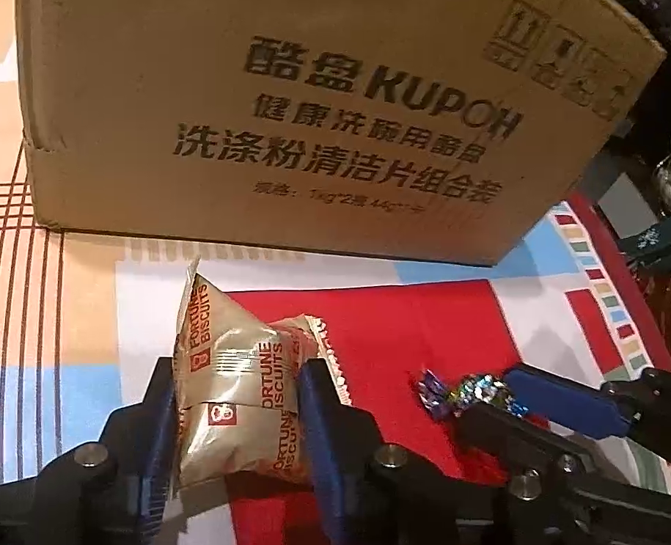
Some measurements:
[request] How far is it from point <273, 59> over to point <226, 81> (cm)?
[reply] 1.5
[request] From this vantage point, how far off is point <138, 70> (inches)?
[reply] 4.3
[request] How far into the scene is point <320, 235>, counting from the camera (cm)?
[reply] 19.1
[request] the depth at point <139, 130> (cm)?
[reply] 12.5
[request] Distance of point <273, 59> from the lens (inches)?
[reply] 4.6
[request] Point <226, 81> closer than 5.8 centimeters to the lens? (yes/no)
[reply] No
